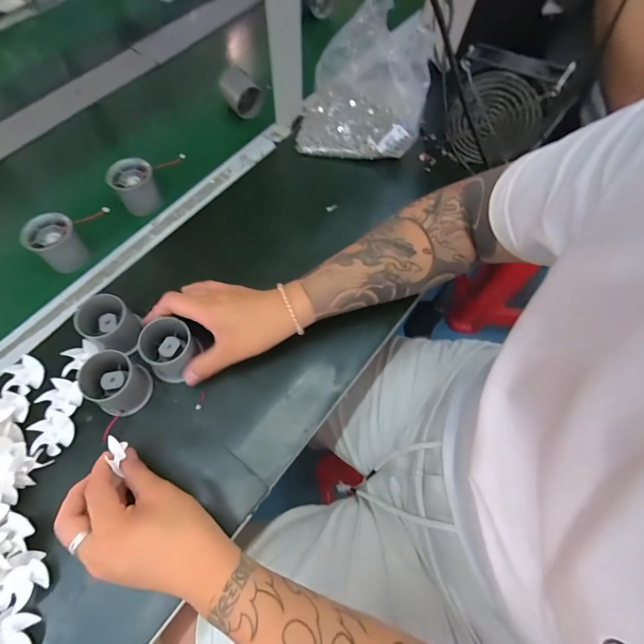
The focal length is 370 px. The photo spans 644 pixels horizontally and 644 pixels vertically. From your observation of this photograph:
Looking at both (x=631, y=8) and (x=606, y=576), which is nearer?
(x=606, y=576)

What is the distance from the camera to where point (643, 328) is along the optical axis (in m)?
0.22

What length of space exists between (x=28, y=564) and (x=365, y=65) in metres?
0.72

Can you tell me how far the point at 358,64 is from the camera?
0.56m

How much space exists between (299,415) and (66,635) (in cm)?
53.0

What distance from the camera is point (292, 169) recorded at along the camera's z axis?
20.86 inches

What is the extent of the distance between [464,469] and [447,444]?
0.112ft

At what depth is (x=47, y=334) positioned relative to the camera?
0.39m

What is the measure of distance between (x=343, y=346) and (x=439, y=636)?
29.7 centimetres

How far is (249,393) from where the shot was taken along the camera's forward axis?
377mm

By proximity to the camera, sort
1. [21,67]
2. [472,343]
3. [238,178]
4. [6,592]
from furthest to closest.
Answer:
[21,67], [472,343], [238,178], [6,592]

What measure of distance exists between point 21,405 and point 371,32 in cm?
64.1

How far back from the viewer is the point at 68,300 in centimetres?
41.4

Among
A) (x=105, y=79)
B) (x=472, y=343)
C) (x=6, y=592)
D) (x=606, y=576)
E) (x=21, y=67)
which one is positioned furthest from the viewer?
(x=21, y=67)

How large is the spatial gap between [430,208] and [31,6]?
3.208 ft

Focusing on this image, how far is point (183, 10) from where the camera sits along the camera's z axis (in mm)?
821

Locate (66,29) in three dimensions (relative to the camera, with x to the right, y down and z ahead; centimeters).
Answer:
(-62.1, -71.0, 83.2)

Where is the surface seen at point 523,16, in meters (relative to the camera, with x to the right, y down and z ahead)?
(0.295, -0.454, 0.579)

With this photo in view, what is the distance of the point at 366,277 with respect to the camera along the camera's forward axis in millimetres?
378

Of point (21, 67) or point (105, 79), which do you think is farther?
point (21, 67)

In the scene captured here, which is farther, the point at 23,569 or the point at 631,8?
the point at 631,8

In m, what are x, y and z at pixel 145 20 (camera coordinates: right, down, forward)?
(-0.437, -0.741, 0.865)

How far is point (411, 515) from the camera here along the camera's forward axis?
0.41 metres
